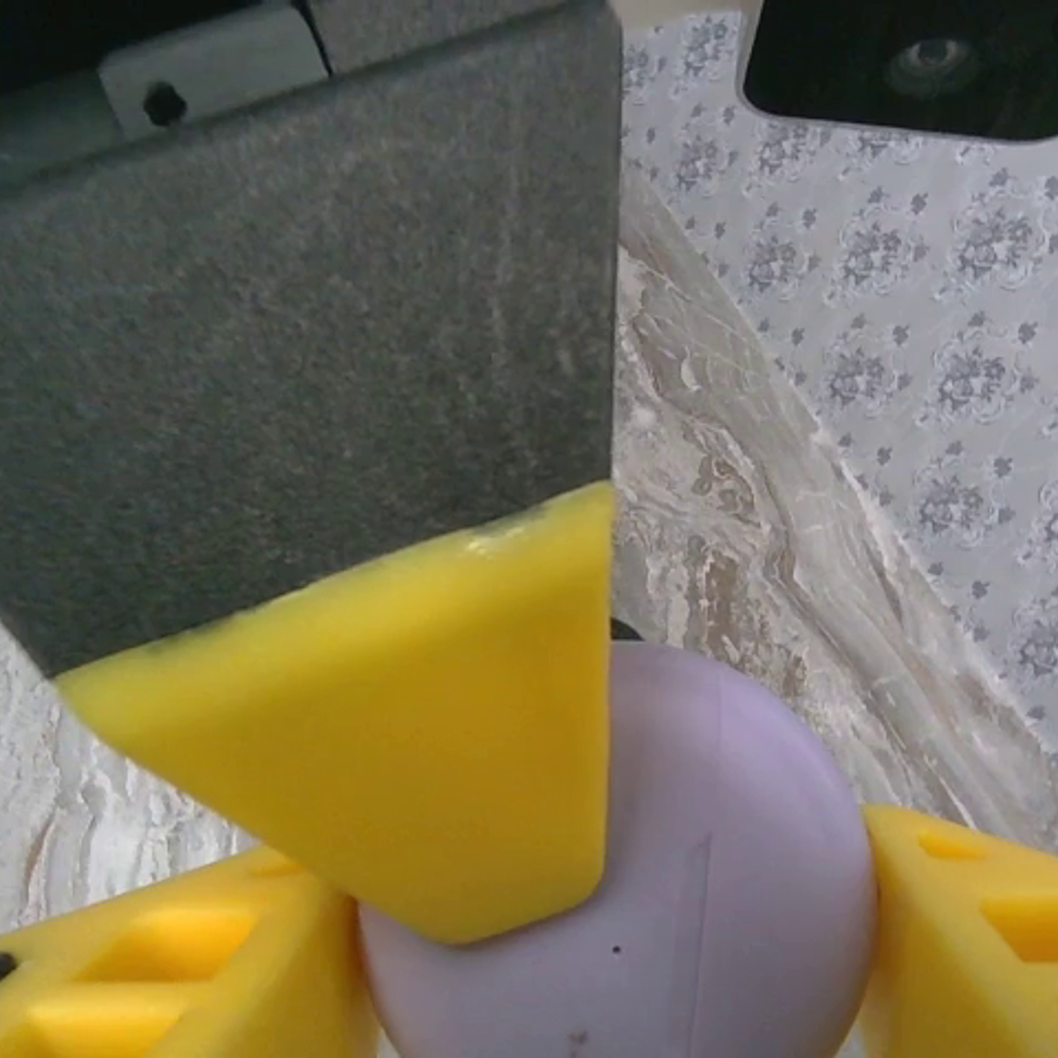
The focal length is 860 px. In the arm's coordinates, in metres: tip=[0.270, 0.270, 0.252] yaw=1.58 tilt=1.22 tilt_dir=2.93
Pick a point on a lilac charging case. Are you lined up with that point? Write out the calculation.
Lilac charging case: at (726, 926)
Spot straight below the gripper: (614, 855)
Gap right in the picture ≈ -0.001 m
Gap up in the picture ≈ -0.013 m
Picture right, in the arm's axes = (cos(yaw), sin(yaw)) = (cos(1.58), sin(1.58)) = (-0.009, 1.000)
Picture up, in the arm's axes = (-sin(yaw), cos(yaw)) = (-1.000, -0.009)
Move = gap right * picture right + gap up * picture up = -0.001 * (-0.009, 1.000) + (-0.013) * (-1.000, -0.009) = (0.013, -0.001) m
New position = tip + move = (0.270, 0.270) + (0.013, -0.001) = (0.283, 0.269) m
Distance to move = sqrt(0.013^2 + (-0.001)^2) = 0.013 m
Lined up (within 0.02 m)? 0.013 < 0.02, so yes
